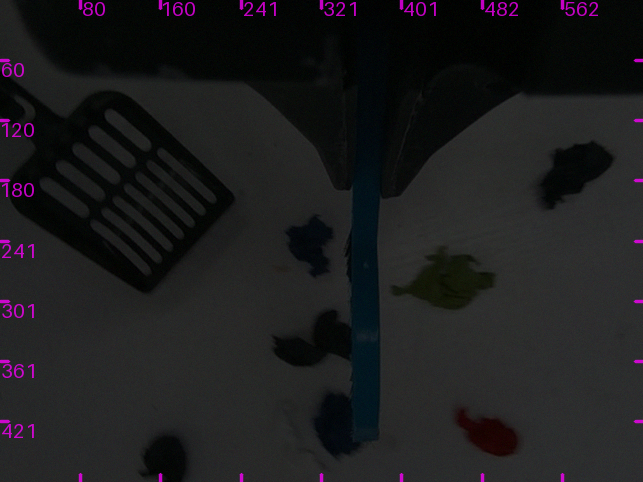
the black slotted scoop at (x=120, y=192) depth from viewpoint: 0.37 metres
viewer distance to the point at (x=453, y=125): 0.09 metres
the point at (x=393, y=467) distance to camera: 0.38 metres
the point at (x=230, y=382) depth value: 0.40 metres
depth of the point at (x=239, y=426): 0.40 metres
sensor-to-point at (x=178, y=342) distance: 0.40 metres
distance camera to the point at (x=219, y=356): 0.40 metres
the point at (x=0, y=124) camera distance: 0.42 metres
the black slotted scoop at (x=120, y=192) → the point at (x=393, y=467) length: 0.29 metres
